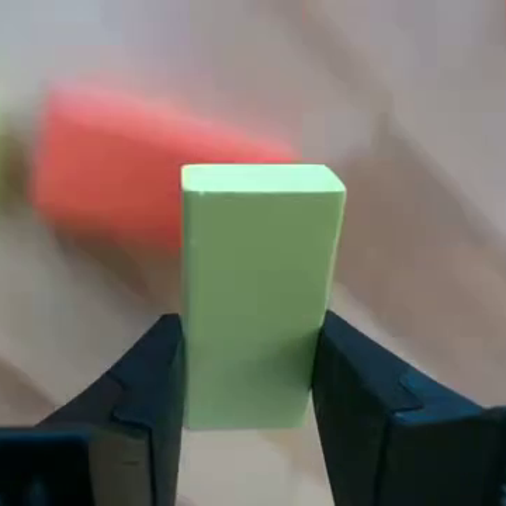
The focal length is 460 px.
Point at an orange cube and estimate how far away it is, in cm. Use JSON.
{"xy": [120, 142], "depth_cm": 10.9}
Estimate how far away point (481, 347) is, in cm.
13.8
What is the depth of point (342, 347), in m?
0.084
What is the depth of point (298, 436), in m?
0.149
